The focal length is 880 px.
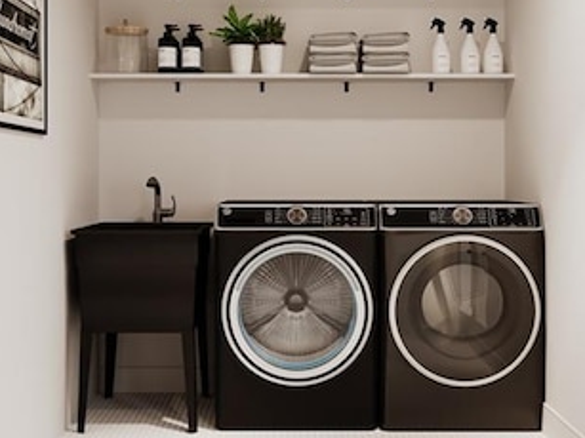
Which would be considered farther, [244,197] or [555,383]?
[244,197]

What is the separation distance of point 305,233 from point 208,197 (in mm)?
811

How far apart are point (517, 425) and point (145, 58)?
95.2 inches

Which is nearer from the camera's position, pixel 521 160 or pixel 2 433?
pixel 2 433

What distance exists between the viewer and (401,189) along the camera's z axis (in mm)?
4412

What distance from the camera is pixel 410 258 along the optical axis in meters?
3.74

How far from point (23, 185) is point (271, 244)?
1.13 metres

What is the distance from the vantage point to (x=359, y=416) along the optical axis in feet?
12.3

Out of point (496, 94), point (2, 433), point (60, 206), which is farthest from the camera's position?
point (496, 94)

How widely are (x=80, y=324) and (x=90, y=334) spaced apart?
0.07 meters

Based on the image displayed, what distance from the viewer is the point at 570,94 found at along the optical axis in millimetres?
3323

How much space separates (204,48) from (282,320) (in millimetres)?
1478

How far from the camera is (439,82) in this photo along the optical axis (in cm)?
436

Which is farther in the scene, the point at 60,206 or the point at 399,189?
the point at 399,189

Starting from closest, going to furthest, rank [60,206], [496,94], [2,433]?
[2,433]
[60,206]
[496,94]

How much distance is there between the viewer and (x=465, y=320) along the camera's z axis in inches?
148

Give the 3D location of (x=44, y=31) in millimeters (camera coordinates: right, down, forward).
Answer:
(-932, -707, 3279)

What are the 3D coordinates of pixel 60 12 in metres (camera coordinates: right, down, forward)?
(-0.95, -0.84, 3.54)

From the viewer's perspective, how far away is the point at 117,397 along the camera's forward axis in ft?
14.1

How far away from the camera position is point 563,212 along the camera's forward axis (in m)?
3.46

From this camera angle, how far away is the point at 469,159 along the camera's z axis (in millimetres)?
4384

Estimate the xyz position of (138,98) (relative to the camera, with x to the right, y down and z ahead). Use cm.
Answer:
(-77, -60, 434)

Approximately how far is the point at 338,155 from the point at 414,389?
125cm
